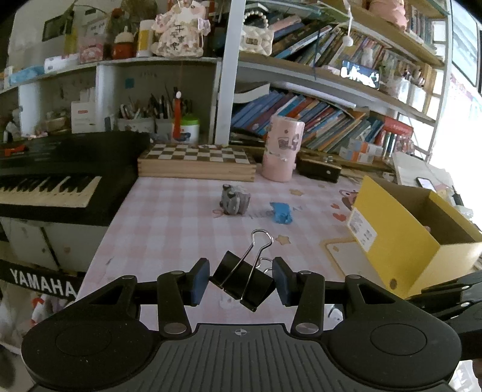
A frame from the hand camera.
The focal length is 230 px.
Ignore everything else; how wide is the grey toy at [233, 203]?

5.4 centimeters

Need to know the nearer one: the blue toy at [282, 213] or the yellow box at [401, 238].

The yellow box, by the look of it.

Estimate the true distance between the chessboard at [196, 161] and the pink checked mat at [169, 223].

Around 19.3 centimeters.

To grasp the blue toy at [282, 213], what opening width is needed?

I'd put it at 3.4 centimeters.

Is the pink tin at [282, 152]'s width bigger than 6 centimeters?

Yes.

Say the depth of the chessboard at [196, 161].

About 50.5 centimeters from the camera.

